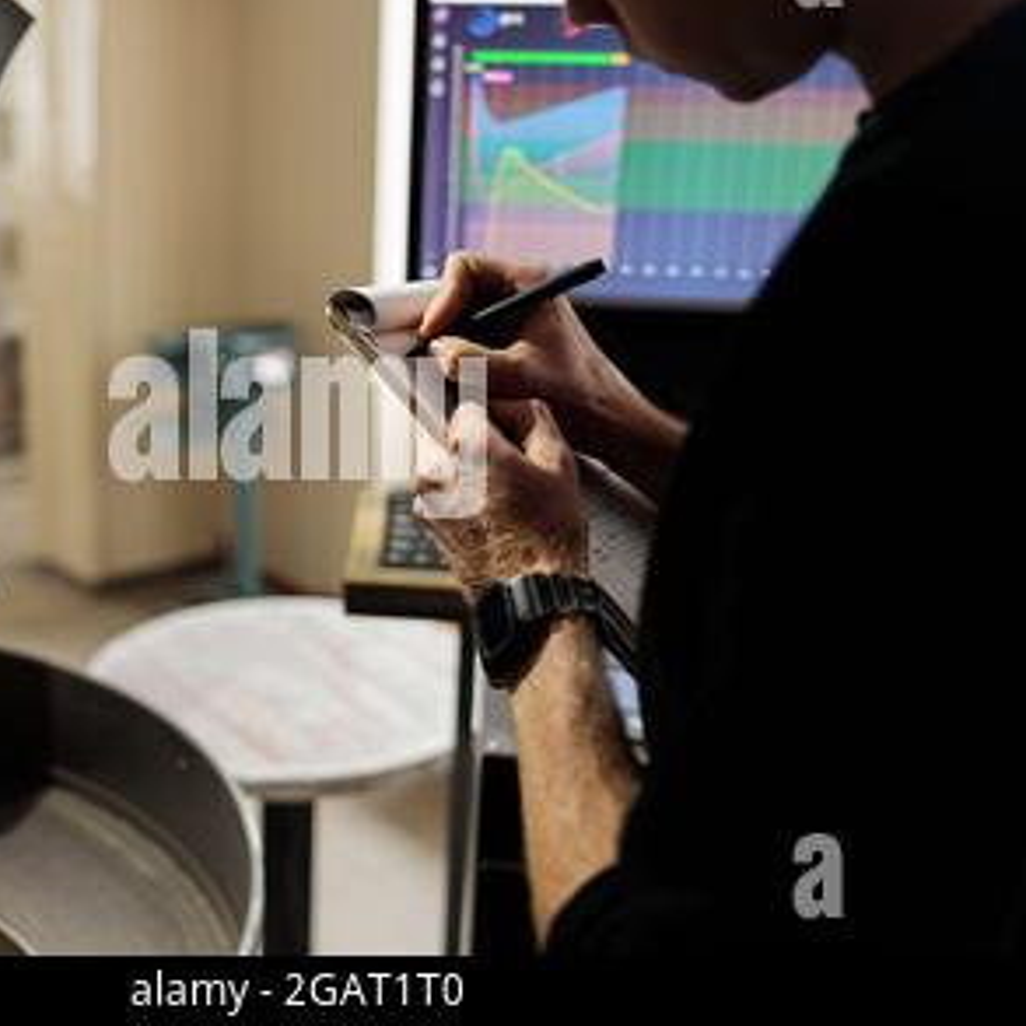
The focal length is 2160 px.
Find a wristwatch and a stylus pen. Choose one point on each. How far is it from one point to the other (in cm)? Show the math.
Wristwatch: pixel (530, 621), depth ≈ 120.0 cm
Stylus pen: pixel (520, 309), depth ≈ 123.5 cm
Gap across the image ≈ 17.6 cm
Depth gap = 123.5 - 120.0 = 3.5 cm
Total distance = sqrt(gap across the image^2 + depth gap^2) = sqrt(17.6^2 + 3.5^2) = 17.9 cm
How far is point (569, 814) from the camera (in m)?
1.143
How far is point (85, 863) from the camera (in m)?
1.609
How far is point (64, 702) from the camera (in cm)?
166.9
